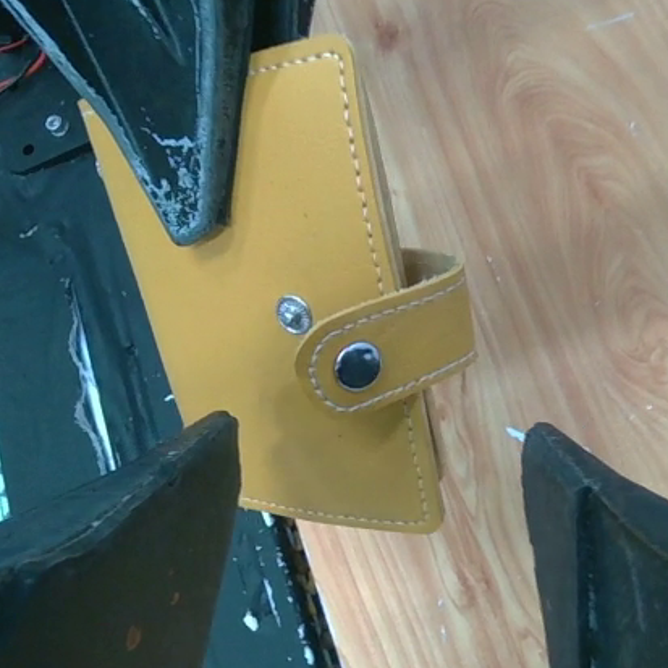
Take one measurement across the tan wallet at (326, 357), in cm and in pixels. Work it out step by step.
Actual size ≈ 9.4 cm
Edges: (243, 104), (383, 528)
Apparent size = √((383 - 243)² + (528 - 104)²) = 447 px
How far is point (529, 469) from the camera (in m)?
0.136
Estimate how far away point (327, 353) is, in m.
0.126
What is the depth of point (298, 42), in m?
0.123
